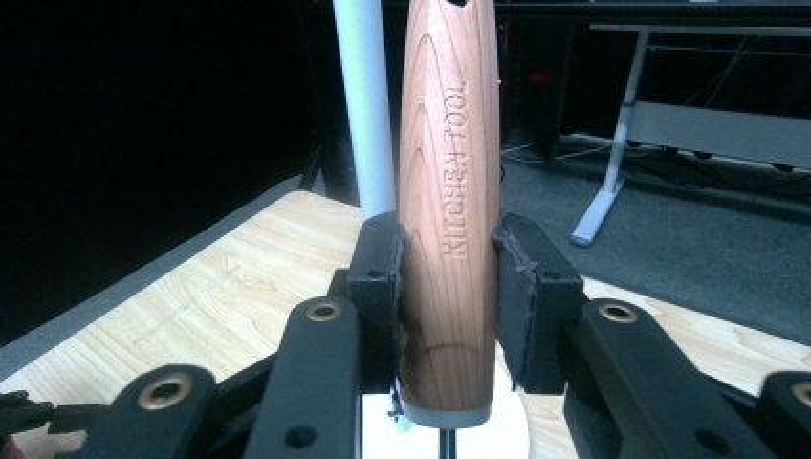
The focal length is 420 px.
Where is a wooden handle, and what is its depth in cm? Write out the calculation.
Location: (448, 134)
Edge pixels: (400, 214), (498, 214)
Apparent size = 498 - 400 = 98 px
Physical size ~ 2.3 cm
Distance = focal length * physical size / apparent size = 420 * 2.3 / 98 = 9.9 cm
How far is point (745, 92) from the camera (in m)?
1.49
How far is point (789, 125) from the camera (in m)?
1.27
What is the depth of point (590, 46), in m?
1.82
